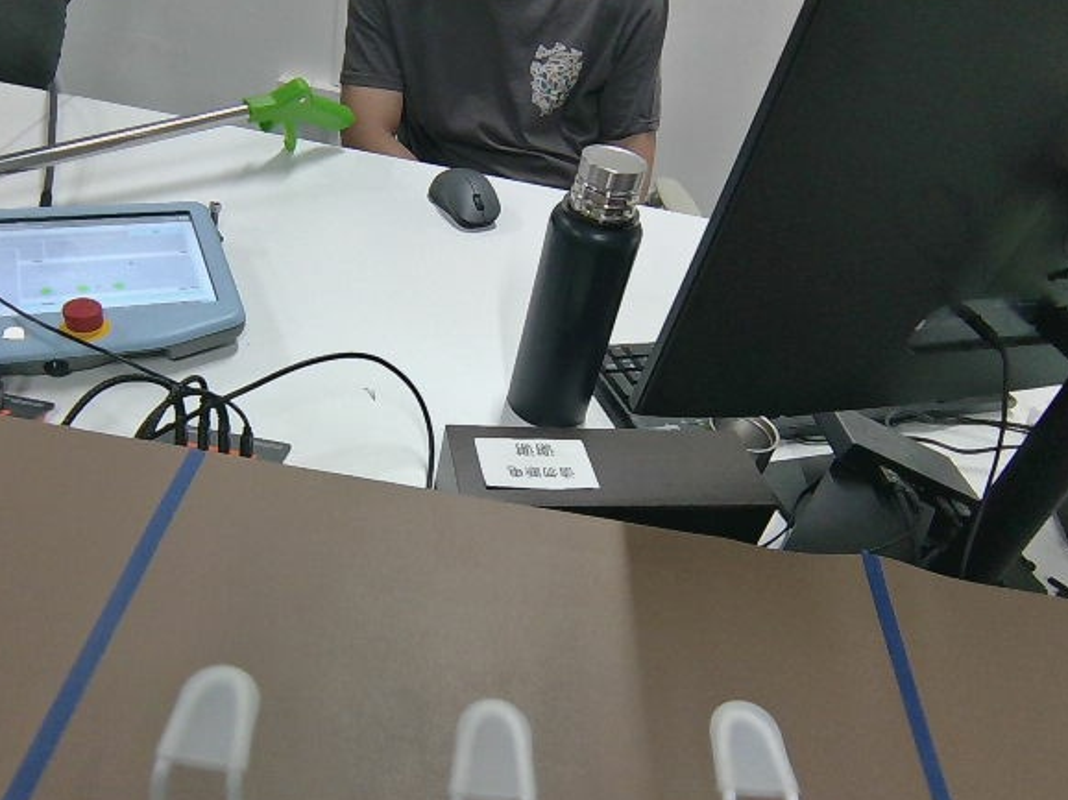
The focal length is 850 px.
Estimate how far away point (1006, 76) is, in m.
0.416
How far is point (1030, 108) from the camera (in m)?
0.435
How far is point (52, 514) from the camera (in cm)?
43.7
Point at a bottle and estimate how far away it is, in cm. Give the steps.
Position in the image: (594, 233)
Edges: (536, 273), (619, 299)
Size in pixels = √((619 - 536)² + (299 - 273)²) = 87 px
Physical size ≈ 6.6 cm
Distance = focal length × physical size / size in pixels = 850 × 6.6 / 87 = 64.5 cm
